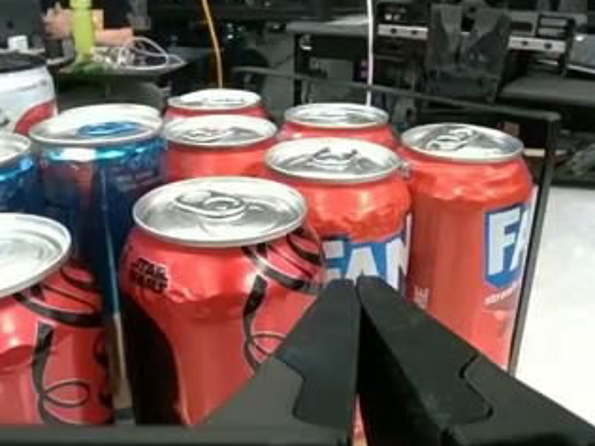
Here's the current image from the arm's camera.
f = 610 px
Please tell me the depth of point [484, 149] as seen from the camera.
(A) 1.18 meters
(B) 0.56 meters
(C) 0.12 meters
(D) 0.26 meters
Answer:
D
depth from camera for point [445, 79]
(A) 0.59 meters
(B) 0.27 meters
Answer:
A
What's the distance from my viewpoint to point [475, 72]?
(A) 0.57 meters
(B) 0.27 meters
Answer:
A
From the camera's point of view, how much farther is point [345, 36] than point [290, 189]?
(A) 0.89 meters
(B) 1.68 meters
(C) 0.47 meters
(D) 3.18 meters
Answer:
A
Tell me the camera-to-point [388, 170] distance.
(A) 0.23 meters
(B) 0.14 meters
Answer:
A
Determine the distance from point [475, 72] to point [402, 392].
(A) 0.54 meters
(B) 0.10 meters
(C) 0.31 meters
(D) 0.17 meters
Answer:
A
